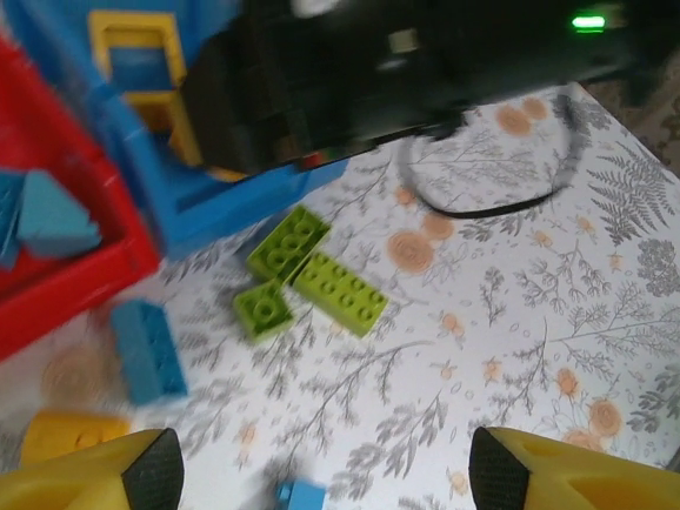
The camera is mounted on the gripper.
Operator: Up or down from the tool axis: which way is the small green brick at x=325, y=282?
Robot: Down.
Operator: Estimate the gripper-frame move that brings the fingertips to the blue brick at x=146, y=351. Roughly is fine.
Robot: Left: 0.10 meters; down: 0.08 meters; forward: 0.15 meters.
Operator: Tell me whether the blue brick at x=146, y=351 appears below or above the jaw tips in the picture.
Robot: Above.
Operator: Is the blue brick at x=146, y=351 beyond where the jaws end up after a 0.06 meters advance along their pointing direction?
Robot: Yes.
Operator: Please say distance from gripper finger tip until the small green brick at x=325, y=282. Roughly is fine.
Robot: 0.24 meters.
